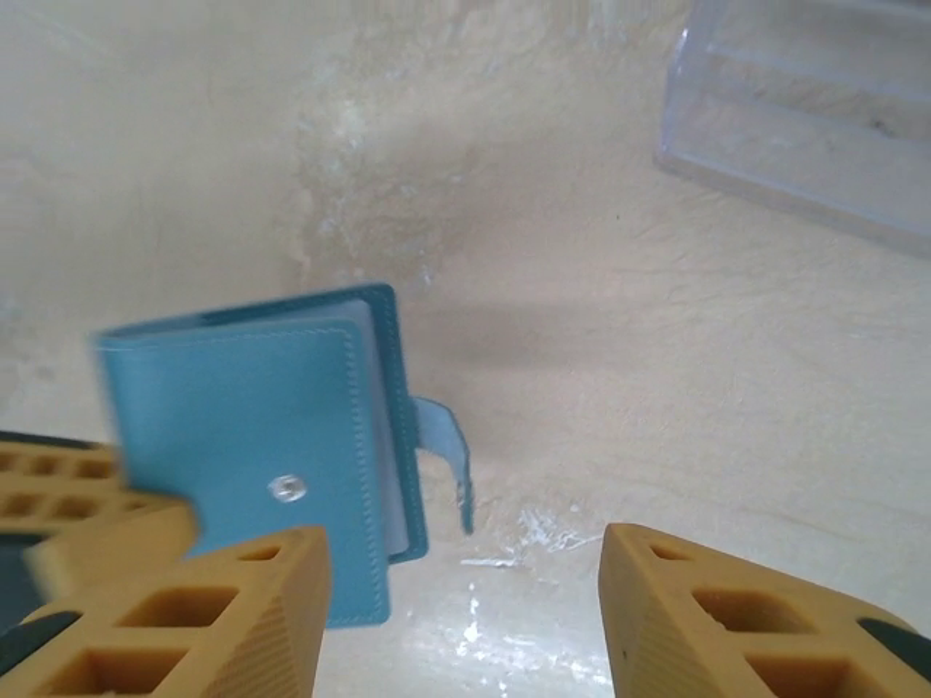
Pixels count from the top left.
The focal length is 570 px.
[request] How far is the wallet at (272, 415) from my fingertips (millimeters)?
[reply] 81 mm
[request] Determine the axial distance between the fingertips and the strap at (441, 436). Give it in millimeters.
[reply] 92 mm
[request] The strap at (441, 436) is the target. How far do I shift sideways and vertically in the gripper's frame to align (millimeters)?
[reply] 9 mm to the left and 43 mm down
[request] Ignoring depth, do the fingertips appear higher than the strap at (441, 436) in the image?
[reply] no
